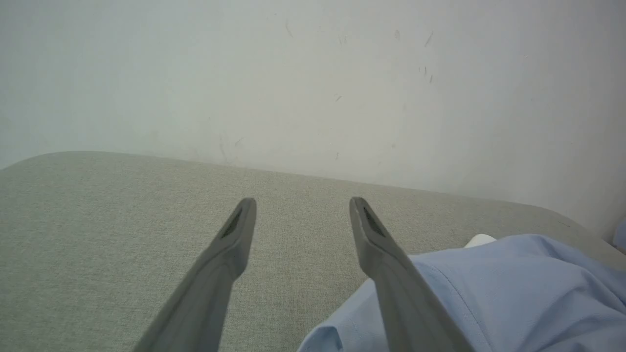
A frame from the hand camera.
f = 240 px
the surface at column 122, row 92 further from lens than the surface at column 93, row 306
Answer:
Yes
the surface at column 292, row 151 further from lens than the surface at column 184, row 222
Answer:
Yes
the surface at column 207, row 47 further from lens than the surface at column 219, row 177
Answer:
Yes
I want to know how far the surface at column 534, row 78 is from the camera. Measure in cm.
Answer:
50 centimeters
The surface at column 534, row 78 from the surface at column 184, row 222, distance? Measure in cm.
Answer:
72 centimeters
